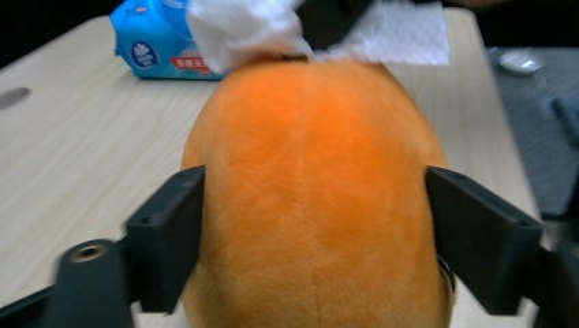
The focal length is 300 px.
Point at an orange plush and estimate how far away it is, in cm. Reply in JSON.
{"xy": [312, 141], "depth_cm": 7.6}
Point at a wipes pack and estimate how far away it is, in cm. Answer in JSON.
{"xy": [157, 51], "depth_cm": 30.0}
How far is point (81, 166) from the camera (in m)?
0.248
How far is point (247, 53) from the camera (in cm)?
9.8
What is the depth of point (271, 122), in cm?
8.0
